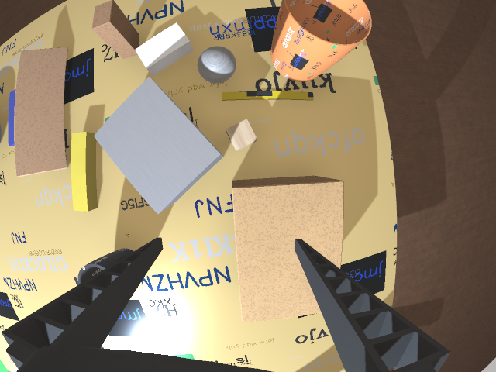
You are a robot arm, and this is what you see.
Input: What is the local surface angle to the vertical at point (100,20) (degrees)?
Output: 89 deg
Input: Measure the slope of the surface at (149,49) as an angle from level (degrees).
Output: 0 deg
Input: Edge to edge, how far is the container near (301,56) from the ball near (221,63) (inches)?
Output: 1.7 inches
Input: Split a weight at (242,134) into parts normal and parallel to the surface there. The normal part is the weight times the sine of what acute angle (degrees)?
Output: 90 deg
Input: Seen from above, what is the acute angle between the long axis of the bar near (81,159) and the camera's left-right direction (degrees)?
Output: 89 deg
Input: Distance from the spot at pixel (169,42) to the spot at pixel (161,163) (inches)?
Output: 5.8 inches
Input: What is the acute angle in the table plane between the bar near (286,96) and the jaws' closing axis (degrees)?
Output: 2 deg
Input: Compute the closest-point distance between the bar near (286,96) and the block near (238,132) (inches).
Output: 1.1 inches
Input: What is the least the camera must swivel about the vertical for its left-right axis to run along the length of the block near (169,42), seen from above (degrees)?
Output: 33 deg
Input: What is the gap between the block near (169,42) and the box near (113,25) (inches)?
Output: 0.3 inches
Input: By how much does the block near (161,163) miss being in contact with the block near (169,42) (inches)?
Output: 1.3 inches
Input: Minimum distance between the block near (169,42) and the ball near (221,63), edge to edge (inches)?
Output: 0.9 inches
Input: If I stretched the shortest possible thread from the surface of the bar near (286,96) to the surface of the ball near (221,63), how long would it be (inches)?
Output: 0.5 inches
